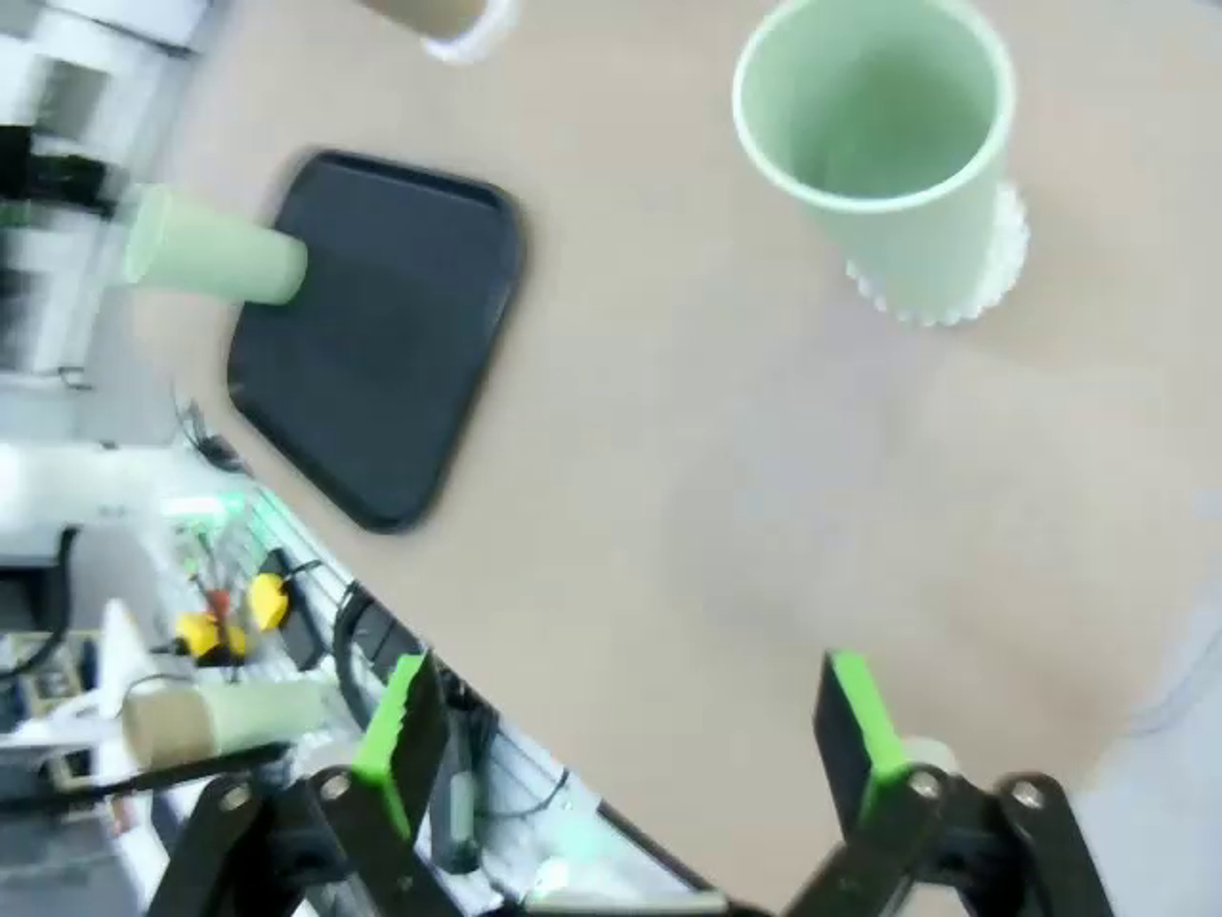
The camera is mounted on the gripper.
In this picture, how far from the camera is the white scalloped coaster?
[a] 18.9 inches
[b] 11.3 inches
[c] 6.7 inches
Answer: [b]
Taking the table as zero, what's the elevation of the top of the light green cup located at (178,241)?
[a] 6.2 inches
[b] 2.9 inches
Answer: [a]
